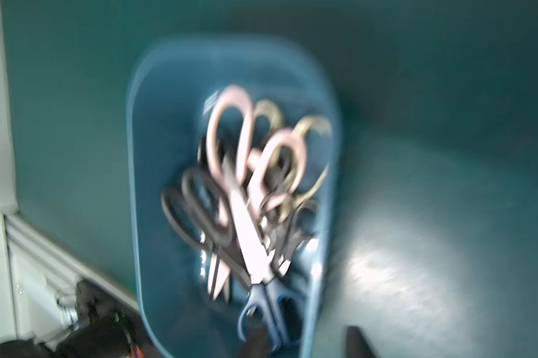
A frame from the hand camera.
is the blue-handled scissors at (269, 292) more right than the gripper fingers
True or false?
False
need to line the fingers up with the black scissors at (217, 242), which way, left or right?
Left
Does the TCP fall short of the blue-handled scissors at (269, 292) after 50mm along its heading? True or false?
True
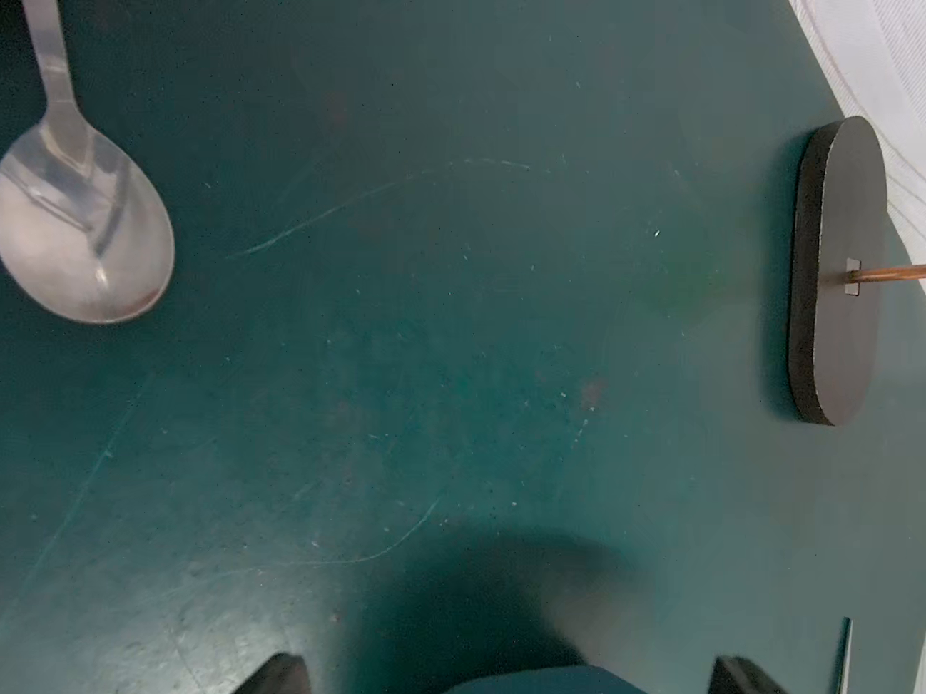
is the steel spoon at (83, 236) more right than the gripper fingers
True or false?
False
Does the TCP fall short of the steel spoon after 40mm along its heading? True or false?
True
